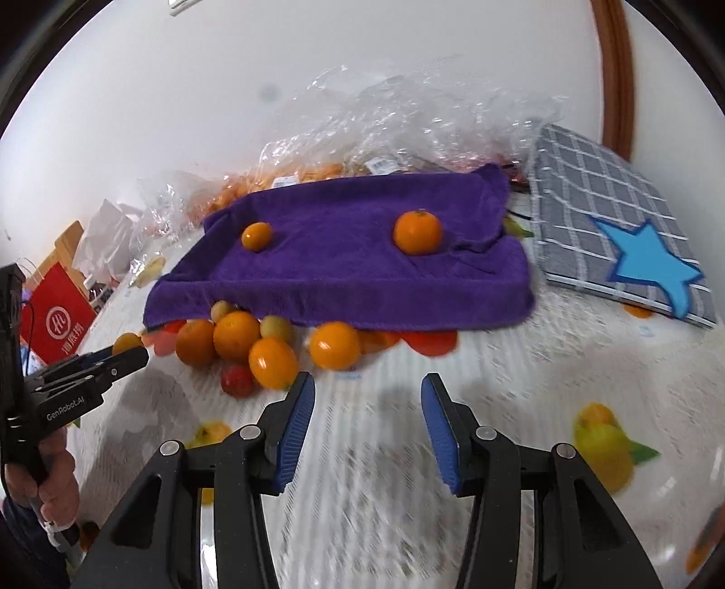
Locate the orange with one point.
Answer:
(127, 342)

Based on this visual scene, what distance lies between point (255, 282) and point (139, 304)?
0.238 meters

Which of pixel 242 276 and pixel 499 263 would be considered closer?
pixel 499 263

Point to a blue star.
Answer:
[646,255]

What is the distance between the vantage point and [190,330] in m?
0.188

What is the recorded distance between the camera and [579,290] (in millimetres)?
183

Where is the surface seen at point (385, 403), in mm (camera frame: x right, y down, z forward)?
(10, 57, 158)

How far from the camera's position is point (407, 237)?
0.753ft

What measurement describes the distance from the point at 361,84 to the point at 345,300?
0.412 metres

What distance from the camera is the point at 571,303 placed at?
0.181 m

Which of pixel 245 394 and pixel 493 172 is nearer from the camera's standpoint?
pixel 245 394

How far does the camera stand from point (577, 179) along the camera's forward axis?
0.817ft

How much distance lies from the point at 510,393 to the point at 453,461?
99 mm

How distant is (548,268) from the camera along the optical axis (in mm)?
188

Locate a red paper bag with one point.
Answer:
[59, 317]

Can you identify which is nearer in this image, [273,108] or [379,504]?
[379,504]

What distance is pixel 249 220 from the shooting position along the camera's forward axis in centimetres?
35.1

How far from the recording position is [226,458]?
0.062 m

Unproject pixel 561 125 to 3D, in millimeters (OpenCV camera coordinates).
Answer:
(313, -296, 297)

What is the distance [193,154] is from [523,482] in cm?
69.1
